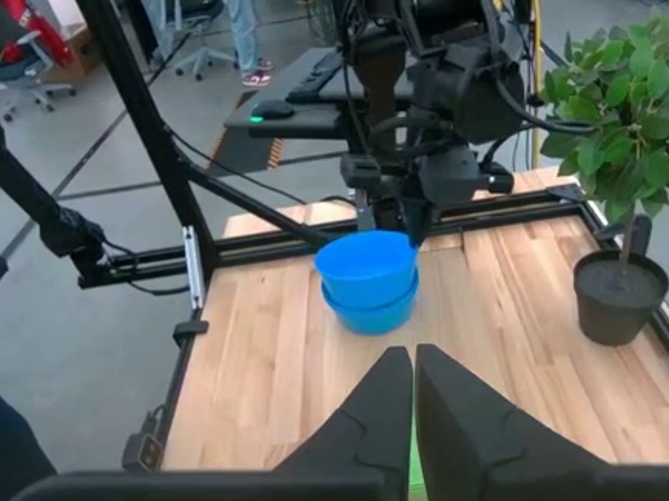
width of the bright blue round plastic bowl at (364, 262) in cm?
about 11.9 cm
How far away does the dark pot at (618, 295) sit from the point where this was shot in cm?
about 67.9 cm
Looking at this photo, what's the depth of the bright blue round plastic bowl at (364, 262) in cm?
about 64.2 cm
